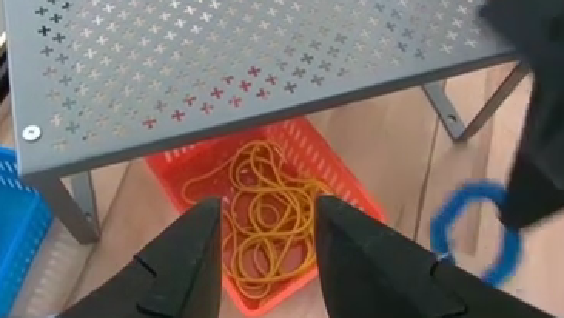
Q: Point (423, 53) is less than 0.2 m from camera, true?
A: no
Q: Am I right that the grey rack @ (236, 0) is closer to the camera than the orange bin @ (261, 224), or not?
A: yes
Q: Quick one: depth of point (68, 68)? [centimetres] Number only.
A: 26.6
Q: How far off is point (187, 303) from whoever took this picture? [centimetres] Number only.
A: 6.3
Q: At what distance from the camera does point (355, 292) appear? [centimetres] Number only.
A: 8.6
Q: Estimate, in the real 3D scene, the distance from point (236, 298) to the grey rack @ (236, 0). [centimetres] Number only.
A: 17.8
